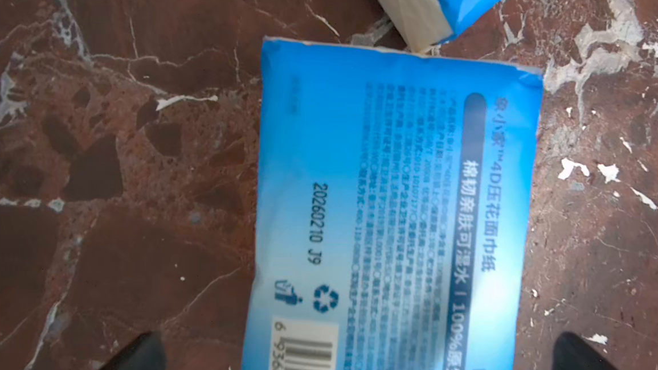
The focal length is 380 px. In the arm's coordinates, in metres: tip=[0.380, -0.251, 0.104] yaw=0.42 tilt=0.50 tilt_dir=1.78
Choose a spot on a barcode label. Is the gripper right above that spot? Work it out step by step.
Barcode label: pixel (302, 341)
Going straight down, the gripper lands at: (355, 314)
Offset right in the picture ~ -0.015 m
Offset up in the picture ~ -0.007 m
Picture right, in the arm's axes = (cos(yaw), sin(yaw)) = (cos(0.42), sin(0.42)) = (0.913, 0.408)
Picture up, in the arm's axes = (-sin(yaw), cos(yaw)) = (-0.408, 0.913)
Move = offset right * picture right + offset up * picture up = -0.015 * (0.913, 0.408) + (-0.007) * (-0.408, 0.913) = (-0.011, -0.013) m
New position = tip + move = (0.380, -0.251) + (-0.011, -0.013) = (0.369, -0.264) m
Distance to move = sqrt((-0.011)**2 + (-0.013)**2) = 0.017 m
Lined up (within 0.02 m)? 0.017 < 0.02, so yes
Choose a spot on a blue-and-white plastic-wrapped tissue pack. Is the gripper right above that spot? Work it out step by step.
Blue-and-white plastic-wrapped tissue pack: pixel (397, 140)
Going straight down, the gripper lands at: (355, 314)
Offset right in the picture ~ 0.013 m
Offset up in the picture ~ 0.050 m
Picture right, in the arm's axes = (cos(yaw), sin(yaw)) = (cos(0.42), sin(0.42)) = (0.913, 0.408)
Picture up, in the arm's axes = (-sin(yaw), cos(yaw)) = (-0.408, 0.913)
Move = offset right * picture right + offset up * picture up = 0.013 * (0.913, 0.408) + 0.050 * (-0.408, 0.913) = (-0.009, 0.051) m
New position = tip + move = (0.380, -0.251) + (-0.009, 0.051) = (0.371, -0.200) m
Distance to move = sqrt((-0.009)**2 + 0.051**2) = 0.052 m
Lined up (within 0.02 m)? 0.052 >= 0.02, so no
